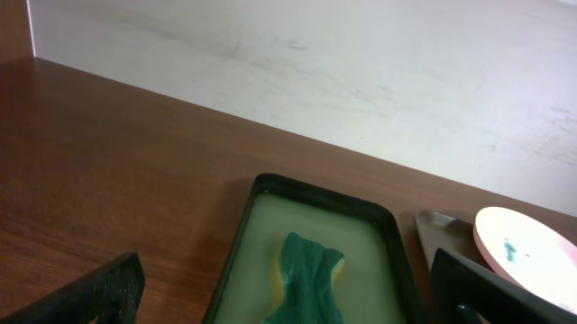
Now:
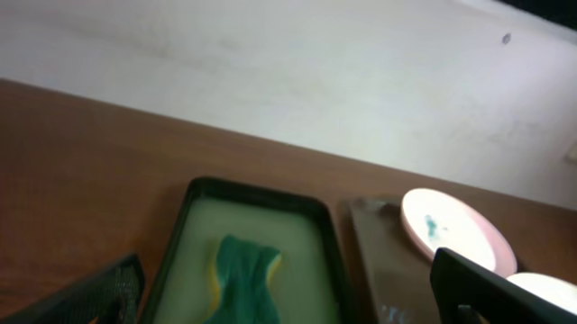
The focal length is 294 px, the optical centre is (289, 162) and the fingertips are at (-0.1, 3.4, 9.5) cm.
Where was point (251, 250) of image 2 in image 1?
[315, 250]
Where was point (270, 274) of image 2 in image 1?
[334, 278]
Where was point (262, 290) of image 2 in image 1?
[326, 292]
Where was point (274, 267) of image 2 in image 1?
[337, 271]
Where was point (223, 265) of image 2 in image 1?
[287, 261]
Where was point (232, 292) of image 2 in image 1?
[296, 289]
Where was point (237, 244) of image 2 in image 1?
[301, 242]
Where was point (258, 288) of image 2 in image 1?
[322, 289]
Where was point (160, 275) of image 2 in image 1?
[226, 265]
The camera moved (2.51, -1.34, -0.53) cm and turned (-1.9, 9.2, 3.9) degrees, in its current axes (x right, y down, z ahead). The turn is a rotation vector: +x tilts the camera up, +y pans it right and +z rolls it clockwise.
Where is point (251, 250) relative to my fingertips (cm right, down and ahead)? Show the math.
Same point in image 1: (315, 250)
Lens distortion: small
With the camera's turn undone = (315, 250) rotated by (1.9, -9.2, -3.9) degrees = (273, 239)
Parallax in x = 273 - 251 = 22 px
Pixels from centre = 273 - 289 = -16 px
Depth = (focal length * move right - pixels from centre * move ahead) / parallax = (294 * 2.51 - (-16) * (-0.53)) / 22 = (737.94 - 8.48) / 22 = 729.46 / 22 = 33.2 cm
Right of the camera = (x - centre x) * depth / focal length = (251 - 289) * 33.2 / 294 = -4.3 cm
Down from the camera = (y - centre y) * depth / focal length = (250 - 162) * 33.2 / 294 = 9.9 cm
From the fingertips = (right, down, depth) - fingertips = (-4.3, 9.9, 33.2) - (-0.1, 3.4, 9.5) = (-4.2, 6.5, 23.7) cm
Is that point where the fingertips would close? no
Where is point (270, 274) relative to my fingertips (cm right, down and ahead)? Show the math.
Same point in image 1: (334, 278)
Lens distortion: small
With the camera's turn undone = (334, 278) rotated by (1.9, -9.2, -3.9) degrees = (293, 264)
Parallax in x = 293 - 270 = 23 px
Pixels from centre = 293 - 289 = 4 px
Depth = (focal length * move right - pixels from centre * move ahead) / parallax = (294 * 2.51 - 4 * (-0.53)) / 23 = (737.94 - (-2.12)) / 23 = 740.06 / 23 = 32.2 cm
Right of the camera ~ -2.0 cm
Down from the camera ~ 12.4 cm
From the fingertips = (right, down, depth) - fingertips = (-2.0, 12.4, 32.2) - (-0.1, 3.4, 9.5) = (-1.9, 9.0, 22.7) cm
Is that point where the fingertips would close? no
